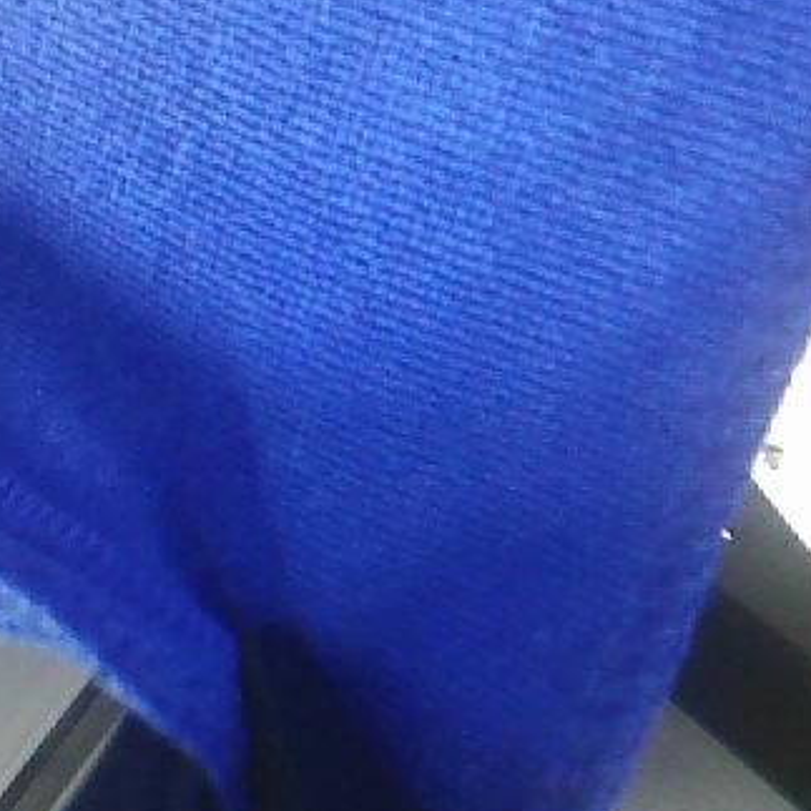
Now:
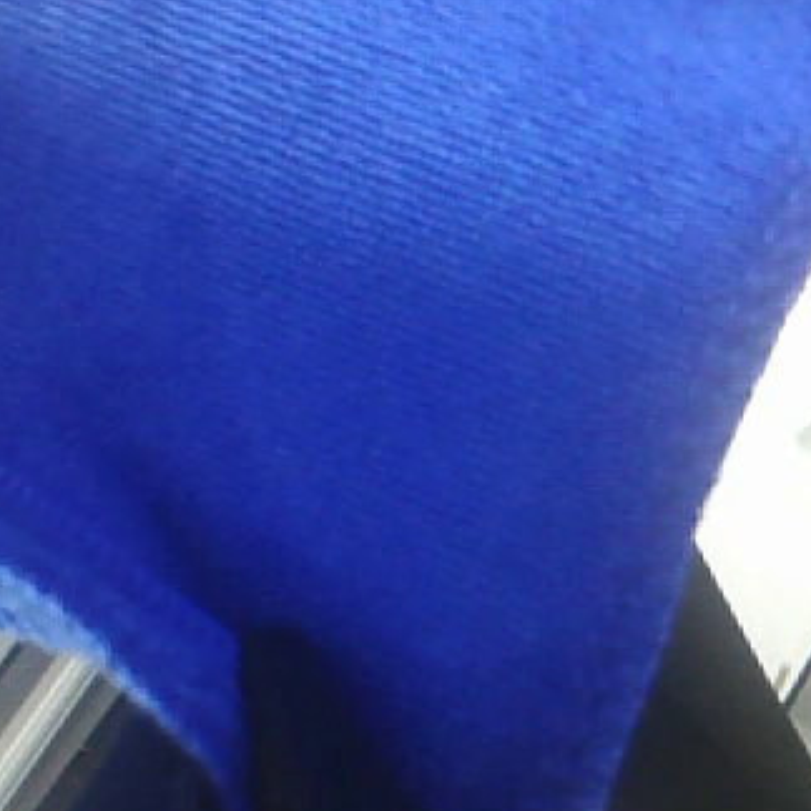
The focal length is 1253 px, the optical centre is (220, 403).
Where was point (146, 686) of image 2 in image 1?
on the gripper
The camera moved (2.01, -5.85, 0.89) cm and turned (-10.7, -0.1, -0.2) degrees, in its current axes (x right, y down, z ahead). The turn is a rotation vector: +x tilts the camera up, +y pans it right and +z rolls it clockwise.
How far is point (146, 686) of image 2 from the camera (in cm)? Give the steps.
In image 1: it moves with the camera, so can't triangulate
Depth ≈ 10.3 cm
